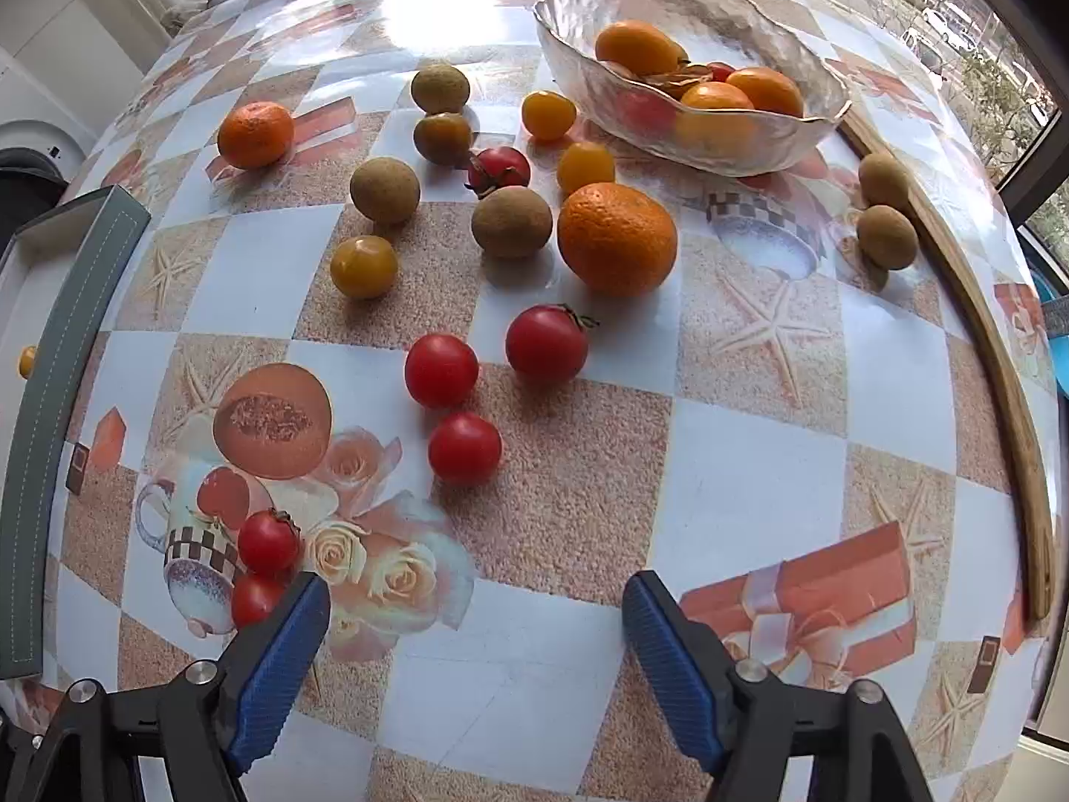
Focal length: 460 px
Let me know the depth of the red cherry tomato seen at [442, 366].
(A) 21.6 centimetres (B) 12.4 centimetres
(B) 12.4 centimetres

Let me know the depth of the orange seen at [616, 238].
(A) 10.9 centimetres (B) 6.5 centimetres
(A) 10.9 centimetres

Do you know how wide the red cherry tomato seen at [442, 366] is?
2.1 centimetres.

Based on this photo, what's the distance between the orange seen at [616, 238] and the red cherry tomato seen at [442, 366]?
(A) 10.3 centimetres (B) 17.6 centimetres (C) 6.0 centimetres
(C) 6.0 centimetres

